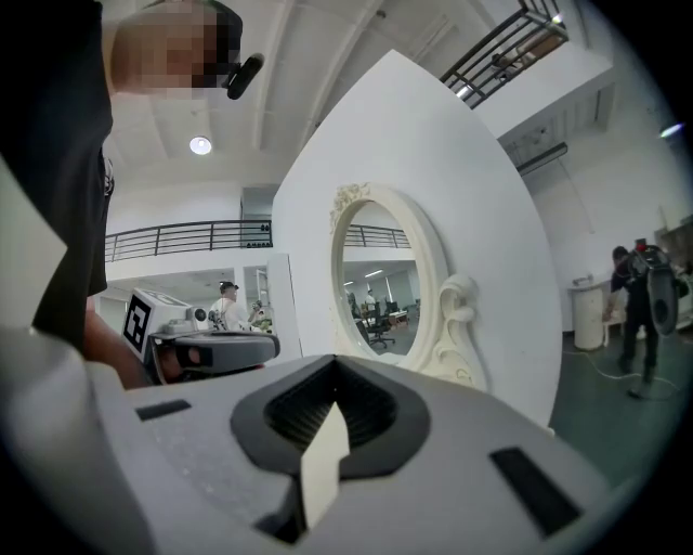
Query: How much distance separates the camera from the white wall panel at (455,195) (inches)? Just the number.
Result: 11.4
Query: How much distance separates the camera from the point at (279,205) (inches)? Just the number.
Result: 99.4
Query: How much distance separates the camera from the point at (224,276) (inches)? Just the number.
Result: 147.3
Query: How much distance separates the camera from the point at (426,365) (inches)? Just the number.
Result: 13.4
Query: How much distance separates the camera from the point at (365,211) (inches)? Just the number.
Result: 22.2
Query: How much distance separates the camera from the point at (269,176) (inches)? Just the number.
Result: 184.2
